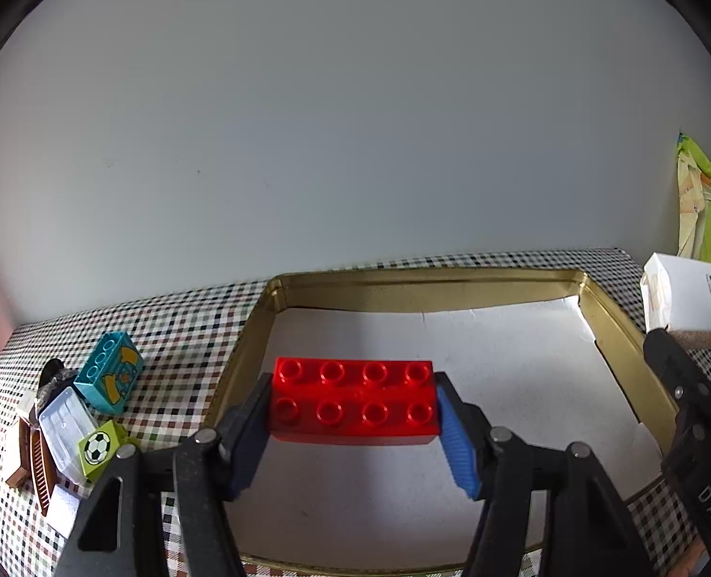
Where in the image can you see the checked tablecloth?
(181, 331)

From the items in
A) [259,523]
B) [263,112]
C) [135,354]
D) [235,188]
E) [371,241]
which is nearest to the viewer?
[259,523]

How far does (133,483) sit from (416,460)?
13.7cm

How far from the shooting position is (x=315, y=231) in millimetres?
298

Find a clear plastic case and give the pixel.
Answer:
(67, 428)

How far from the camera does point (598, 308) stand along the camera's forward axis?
18.8cm

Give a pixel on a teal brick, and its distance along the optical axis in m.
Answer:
(110, 378), 0.157 m

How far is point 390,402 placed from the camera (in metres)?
0.095

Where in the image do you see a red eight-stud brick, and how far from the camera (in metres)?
[354,402], 0.095 metres

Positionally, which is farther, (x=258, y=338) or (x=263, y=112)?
(x=263, y=112)

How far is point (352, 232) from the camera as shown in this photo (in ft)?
0.999

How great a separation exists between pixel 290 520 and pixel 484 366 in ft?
0.528

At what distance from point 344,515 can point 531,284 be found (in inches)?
8.96

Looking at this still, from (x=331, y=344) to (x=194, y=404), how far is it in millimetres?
114

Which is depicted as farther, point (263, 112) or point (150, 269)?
point (150, 269)

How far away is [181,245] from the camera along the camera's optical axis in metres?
0.280

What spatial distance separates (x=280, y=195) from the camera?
0.893 feet

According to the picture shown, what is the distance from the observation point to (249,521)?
104 millimetres

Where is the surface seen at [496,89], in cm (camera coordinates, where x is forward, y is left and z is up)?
(22.9, -15.0, 21.5)

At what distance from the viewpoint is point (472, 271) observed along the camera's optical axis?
0.221 metres

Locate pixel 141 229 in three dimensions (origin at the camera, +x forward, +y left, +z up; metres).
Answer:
(0.260, 0.240, 0.070)

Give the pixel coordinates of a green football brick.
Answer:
(100, 447)

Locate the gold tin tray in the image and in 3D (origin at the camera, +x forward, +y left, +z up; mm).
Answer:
(409, 288), at (229, -43, 0)
